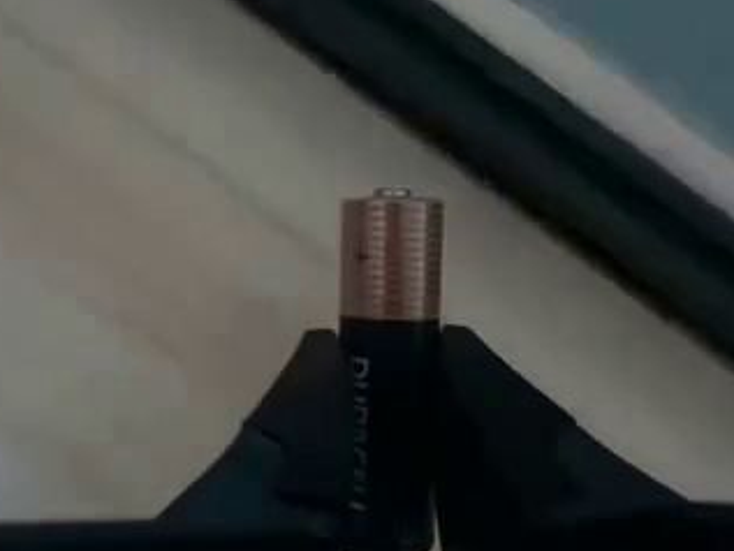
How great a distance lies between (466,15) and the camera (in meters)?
0.155

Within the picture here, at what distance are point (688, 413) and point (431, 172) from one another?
0.072 meters

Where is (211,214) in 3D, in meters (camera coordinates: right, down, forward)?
(-0.032, -0.013, 0.155)

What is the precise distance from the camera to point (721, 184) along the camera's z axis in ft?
0.517

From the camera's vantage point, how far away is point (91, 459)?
148 mm

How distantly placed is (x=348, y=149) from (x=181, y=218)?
0.038 m

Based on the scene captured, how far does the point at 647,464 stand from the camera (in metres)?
0.161

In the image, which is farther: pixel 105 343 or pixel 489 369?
pixel 105 343

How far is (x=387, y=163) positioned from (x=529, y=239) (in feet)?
0.111

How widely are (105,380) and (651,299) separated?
114 mm

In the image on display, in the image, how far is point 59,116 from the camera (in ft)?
0.503

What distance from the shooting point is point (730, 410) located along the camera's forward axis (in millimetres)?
163

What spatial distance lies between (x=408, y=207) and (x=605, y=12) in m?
0.096

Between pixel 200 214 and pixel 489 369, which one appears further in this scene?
pixel 200 214

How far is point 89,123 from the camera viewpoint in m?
0.154

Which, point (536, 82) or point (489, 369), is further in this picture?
point (536, 82)

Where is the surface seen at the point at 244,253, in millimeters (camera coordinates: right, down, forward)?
(-26, -5, 155)

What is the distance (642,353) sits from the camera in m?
0.163

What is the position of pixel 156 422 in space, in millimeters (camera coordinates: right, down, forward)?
(-42, 29, 150)

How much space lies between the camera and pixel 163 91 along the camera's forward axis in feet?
0.513

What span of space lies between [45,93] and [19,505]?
8.4cm
